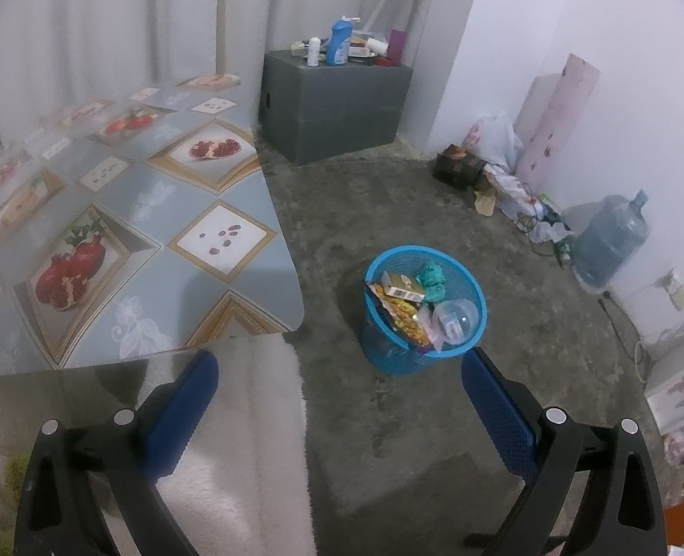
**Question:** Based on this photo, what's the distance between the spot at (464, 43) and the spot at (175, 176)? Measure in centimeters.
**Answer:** Approximately 122.5 cm.

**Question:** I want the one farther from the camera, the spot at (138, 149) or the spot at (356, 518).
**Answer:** The spot at (356, 518).

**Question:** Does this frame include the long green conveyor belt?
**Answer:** Nope.

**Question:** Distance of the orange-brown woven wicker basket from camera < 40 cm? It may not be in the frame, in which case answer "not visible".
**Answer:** not visible

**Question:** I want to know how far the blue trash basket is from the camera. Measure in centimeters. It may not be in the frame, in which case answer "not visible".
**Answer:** Approximately 58.5 cm.

